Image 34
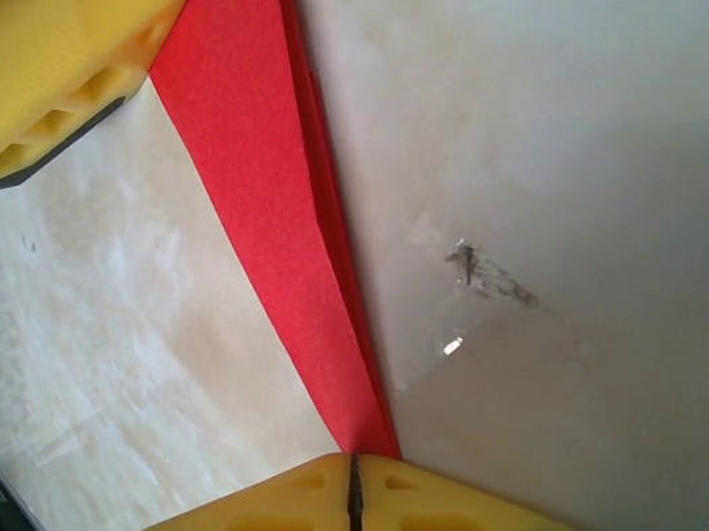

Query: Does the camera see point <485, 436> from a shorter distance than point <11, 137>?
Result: Yes.
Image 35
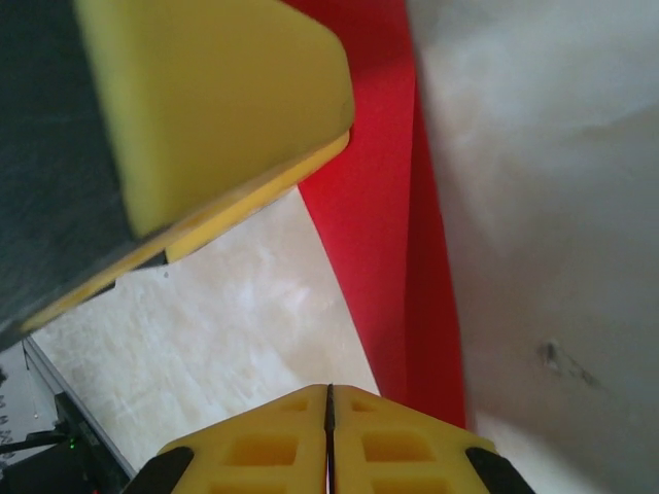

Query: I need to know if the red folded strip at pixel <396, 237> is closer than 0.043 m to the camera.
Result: No.
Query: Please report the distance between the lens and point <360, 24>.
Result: 0.096 m.
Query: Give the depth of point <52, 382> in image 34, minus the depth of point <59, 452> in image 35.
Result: -0.146 m.
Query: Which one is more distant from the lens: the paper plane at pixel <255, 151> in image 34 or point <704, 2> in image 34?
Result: The paper plane at pixel <255, 151> in image 34.
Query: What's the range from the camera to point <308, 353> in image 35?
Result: 0.138 m.
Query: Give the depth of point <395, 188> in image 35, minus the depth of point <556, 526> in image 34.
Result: 0.036 m.
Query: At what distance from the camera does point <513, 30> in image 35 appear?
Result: 0.077 m.
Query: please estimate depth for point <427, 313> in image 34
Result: 0.076 m.
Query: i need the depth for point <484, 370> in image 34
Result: 0.071 m.
